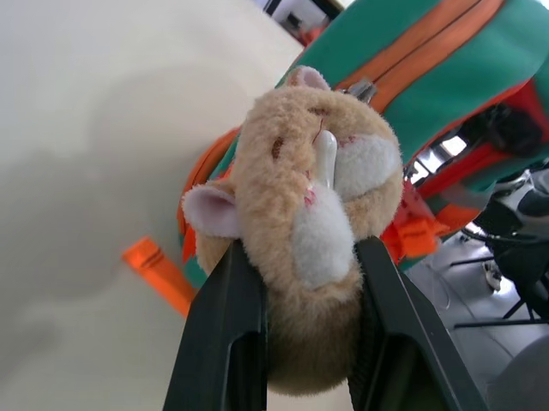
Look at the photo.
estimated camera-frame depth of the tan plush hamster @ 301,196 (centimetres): 7.0
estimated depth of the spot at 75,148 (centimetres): 21.8
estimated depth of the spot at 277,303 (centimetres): 6.5
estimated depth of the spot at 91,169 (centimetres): 21.6
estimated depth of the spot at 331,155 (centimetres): 8.1
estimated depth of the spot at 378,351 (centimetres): 6.0
